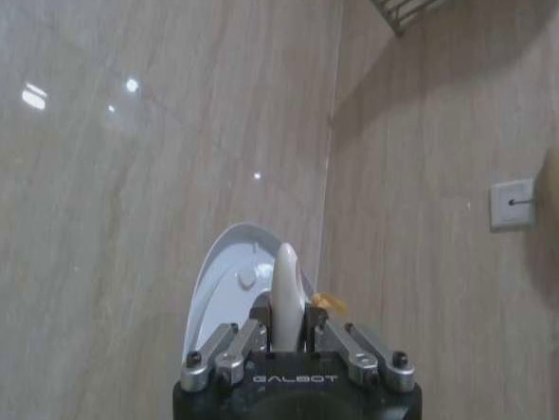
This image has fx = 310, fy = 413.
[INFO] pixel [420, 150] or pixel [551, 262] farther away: pixel [420, 150]
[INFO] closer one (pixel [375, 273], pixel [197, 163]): pixel [197, 163]
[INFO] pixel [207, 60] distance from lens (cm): 87
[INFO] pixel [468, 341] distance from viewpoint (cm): 76
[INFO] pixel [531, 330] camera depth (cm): 68
